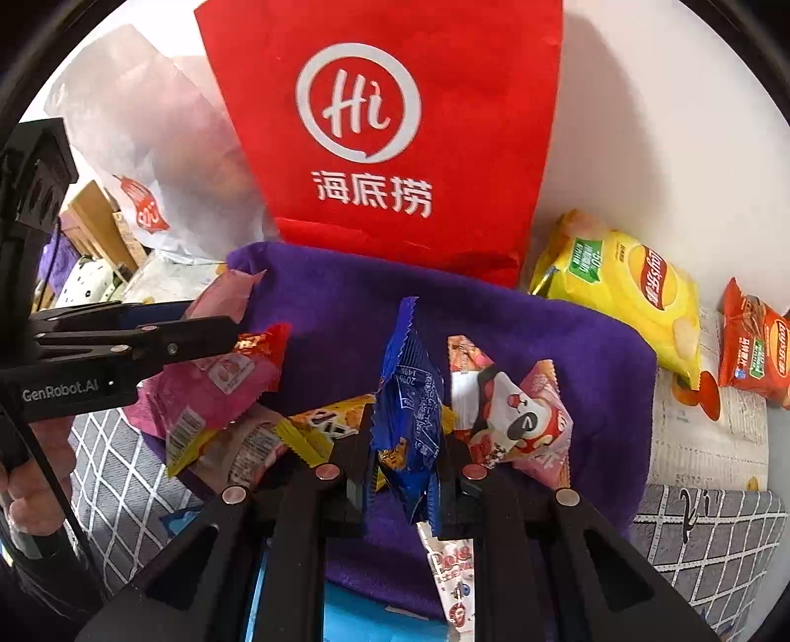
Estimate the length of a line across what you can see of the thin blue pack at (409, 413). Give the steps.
True size ≈ 2.0 cm
Endpoints: (373, 412), (440, 414)
Apparent size = √((440 − 373)² + (414 − 412)²) = 67 px
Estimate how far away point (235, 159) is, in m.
0.23
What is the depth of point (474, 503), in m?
0.07
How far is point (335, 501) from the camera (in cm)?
6.9
